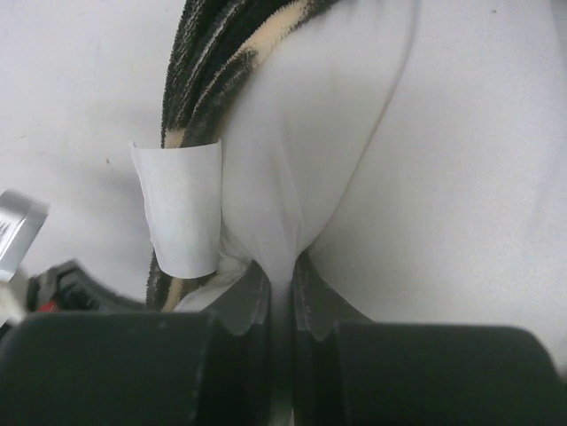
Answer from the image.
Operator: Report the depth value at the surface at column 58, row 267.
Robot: About 23.6 centimeters.
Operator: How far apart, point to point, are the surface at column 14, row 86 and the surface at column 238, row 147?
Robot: I get 41.6 centimeters.
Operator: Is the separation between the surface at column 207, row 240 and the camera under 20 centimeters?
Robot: yes
